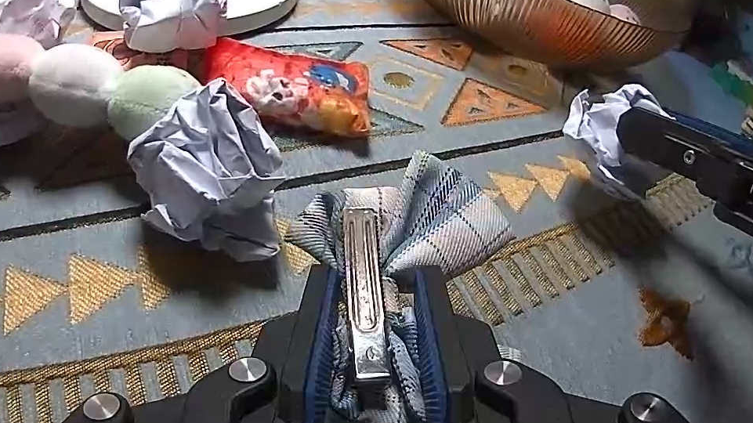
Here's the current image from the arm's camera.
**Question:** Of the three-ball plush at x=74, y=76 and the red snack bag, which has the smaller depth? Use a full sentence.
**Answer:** Of the three-ball plush at x=74, y=76 and the red snack bag, the camera is closer to the three-ball plush.

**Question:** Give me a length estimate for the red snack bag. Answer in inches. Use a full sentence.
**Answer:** At full length, the red snack bag measures close to 3.1 inches.

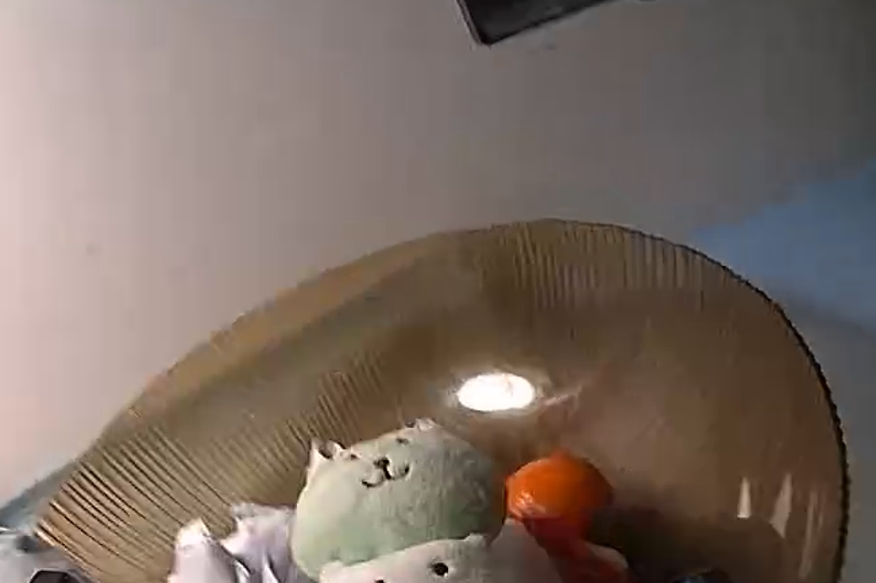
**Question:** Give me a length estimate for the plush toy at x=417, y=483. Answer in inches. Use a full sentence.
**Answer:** At full length, the plush toy at x=417, y=483 measures close to 2.3 inches.

